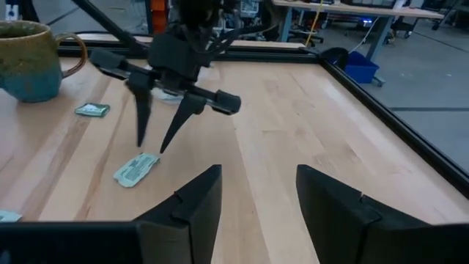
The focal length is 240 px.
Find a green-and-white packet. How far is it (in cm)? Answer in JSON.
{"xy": [134, 171], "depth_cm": 30.3}
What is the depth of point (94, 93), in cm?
43.9
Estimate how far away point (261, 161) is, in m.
0.343
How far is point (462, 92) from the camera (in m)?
2.628
